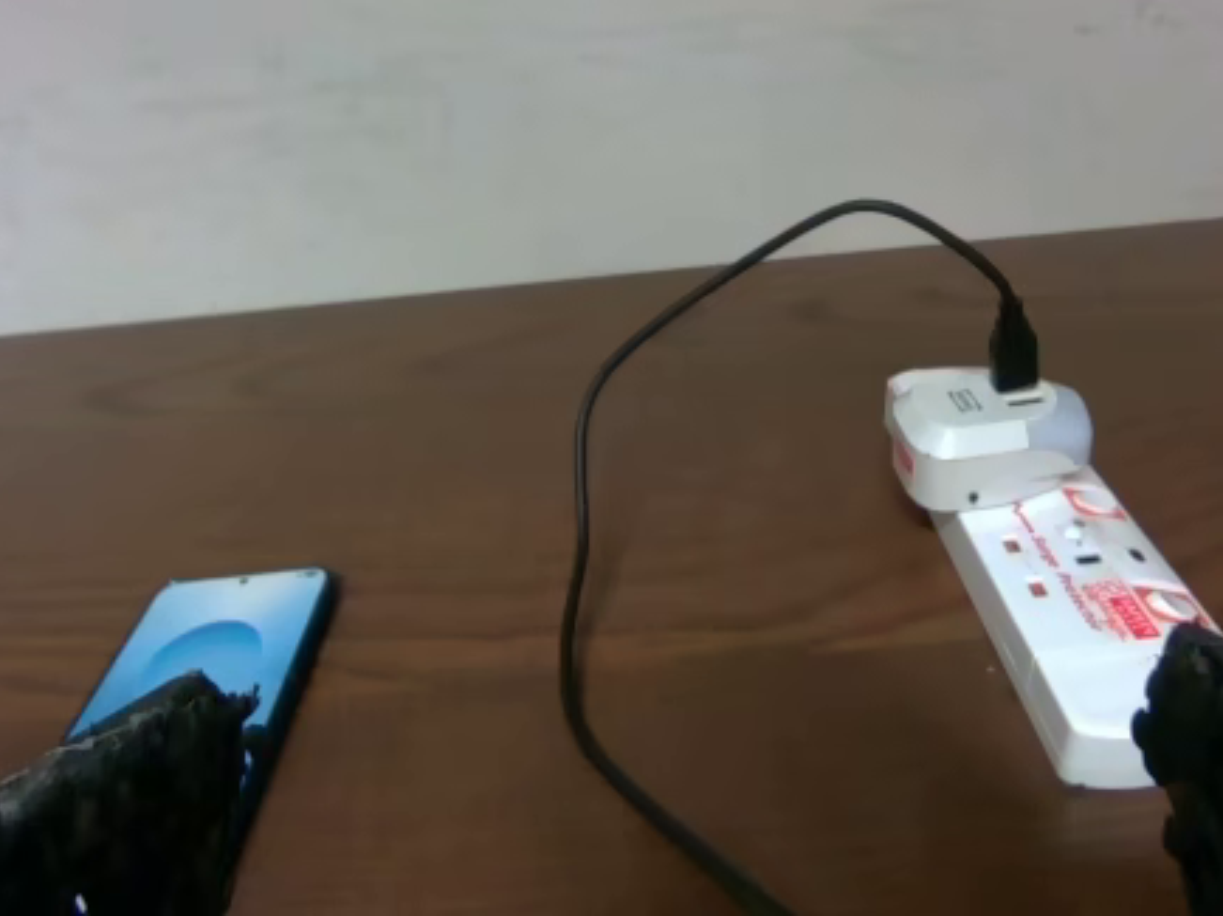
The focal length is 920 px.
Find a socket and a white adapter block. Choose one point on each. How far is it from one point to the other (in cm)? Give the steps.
Socket: pixel (1063, 604), depth ≈ 29.6 cm
White adapter block: pixel (973, 432), depth ≈ 32.9 cm
Difference across the image ≈ 5.8 cm
Depth difference = 32.9 − 29.6 = 3.3 cm
Distance = √(difference across the image² + depth difference²) = √(5.8² + 3.3²) = 6.7 cm
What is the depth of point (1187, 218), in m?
0.609
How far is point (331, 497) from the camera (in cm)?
42.7
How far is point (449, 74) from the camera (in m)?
0.537
